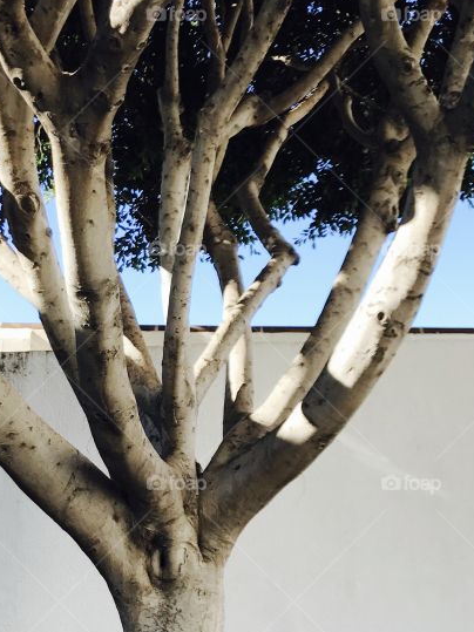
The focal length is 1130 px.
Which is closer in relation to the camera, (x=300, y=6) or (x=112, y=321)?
(x=112, y=321)

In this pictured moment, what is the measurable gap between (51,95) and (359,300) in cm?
256

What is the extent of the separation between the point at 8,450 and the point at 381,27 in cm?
303

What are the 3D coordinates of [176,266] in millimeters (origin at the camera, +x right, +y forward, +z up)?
(-353, 6569, 281)

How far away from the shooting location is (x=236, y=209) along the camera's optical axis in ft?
31.3

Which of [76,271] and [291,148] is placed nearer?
[76,271]

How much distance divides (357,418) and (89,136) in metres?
4.37

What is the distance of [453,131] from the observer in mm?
6089

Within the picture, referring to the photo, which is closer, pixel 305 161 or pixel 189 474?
pixel 189 474

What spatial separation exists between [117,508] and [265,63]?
4.52 meters

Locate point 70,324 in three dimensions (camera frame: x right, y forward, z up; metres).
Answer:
(-0.85, 5.75, -0.04)

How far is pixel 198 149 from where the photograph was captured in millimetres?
6591

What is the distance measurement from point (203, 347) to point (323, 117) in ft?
6.92

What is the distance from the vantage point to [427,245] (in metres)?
5.95

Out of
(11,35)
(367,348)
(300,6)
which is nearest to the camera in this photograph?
(11,35)

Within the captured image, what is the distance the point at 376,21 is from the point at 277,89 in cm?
289

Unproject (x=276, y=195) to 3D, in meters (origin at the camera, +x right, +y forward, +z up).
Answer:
(0.33, 9.96, 1.04)

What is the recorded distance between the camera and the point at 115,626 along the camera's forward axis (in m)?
8.60

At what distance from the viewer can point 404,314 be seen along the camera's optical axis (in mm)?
5943

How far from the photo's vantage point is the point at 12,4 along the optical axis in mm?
5005

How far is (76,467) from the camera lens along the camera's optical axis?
5771 millimetres

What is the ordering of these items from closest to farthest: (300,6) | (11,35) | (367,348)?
(11,35) < (367,348) < (300,6)

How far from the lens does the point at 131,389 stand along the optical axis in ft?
20.4
